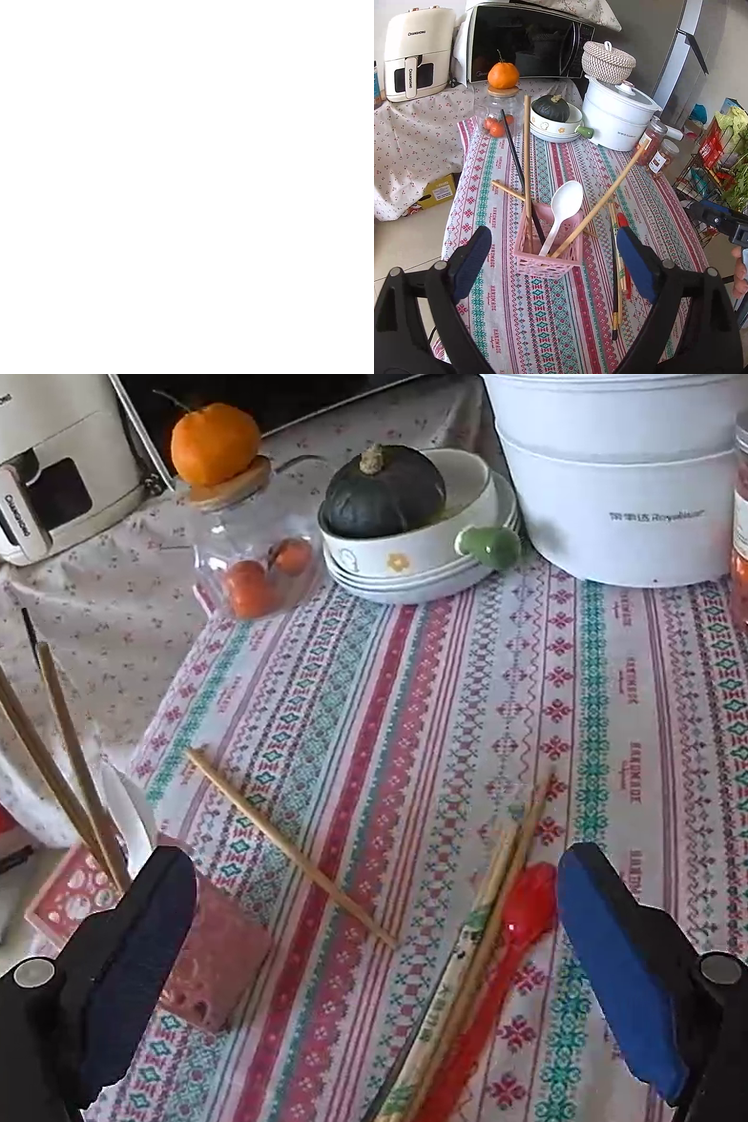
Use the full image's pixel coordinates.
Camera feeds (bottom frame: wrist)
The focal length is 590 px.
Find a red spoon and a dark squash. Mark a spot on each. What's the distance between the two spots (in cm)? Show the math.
Red spoon: at (483, 1020), depth: about 24.6 cm
Dark squash: at (384, 495), depth: about 43.6 cm
Gap across the image: about 31.2 cm
Depth gap = 43.6 - 24.6 = 19.0 cm
Straight-line distance = sqrt(gap across the image^2 + depth gap^2) = sqrt(31.2^2 + 19.0^2) = 36.5 cm
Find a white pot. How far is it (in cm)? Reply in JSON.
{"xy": [622, 486], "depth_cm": 33.9}
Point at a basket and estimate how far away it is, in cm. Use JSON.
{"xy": [223, 953], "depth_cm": 27.7}
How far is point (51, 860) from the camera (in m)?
0.858
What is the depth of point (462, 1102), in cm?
21.9
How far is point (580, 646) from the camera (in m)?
0.393
